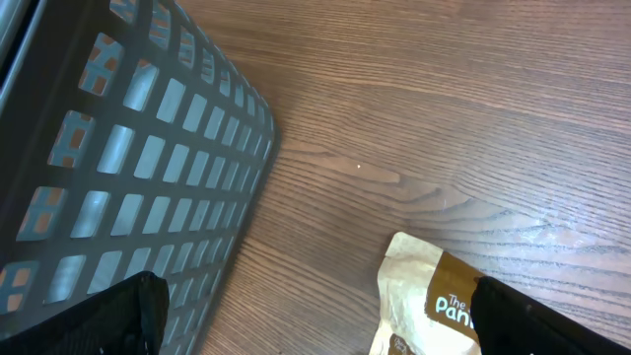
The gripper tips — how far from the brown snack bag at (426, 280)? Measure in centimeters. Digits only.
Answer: 19.6
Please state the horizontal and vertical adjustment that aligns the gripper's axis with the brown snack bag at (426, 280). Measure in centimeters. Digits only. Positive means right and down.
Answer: (9.1, 11.8)
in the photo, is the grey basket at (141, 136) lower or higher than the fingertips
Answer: higher
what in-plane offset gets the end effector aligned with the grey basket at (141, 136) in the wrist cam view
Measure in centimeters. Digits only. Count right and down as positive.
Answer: (-9.7, -1.4)
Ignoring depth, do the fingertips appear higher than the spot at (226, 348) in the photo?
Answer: yes
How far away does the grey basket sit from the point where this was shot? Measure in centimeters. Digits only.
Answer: 17.9
